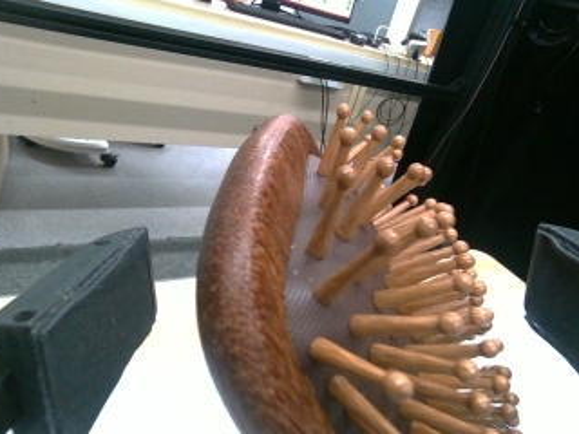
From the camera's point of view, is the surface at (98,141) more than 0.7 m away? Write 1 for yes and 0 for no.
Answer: 1
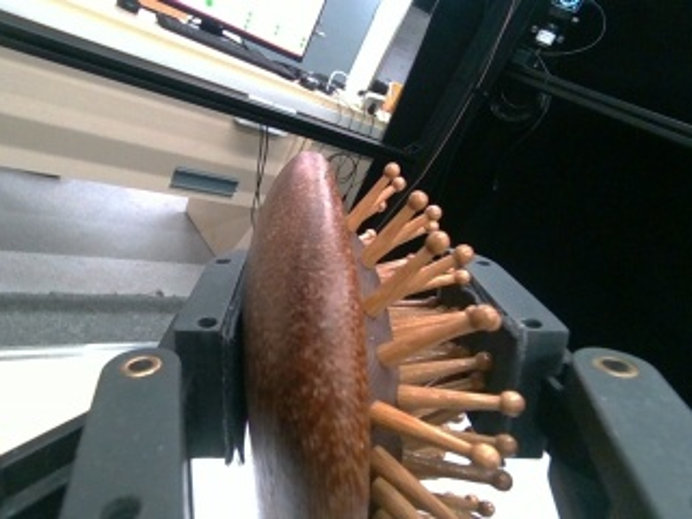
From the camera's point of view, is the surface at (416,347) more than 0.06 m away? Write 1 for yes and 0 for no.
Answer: 1
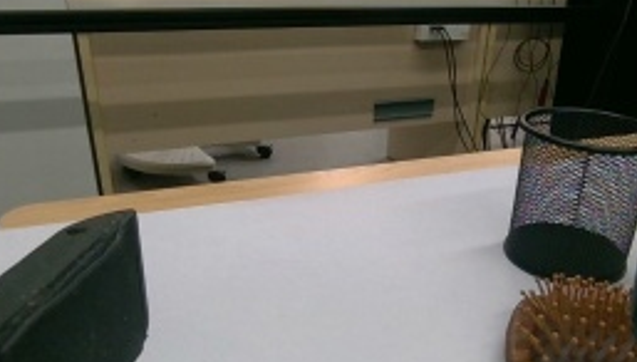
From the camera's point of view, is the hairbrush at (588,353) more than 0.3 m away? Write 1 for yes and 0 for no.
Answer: 0
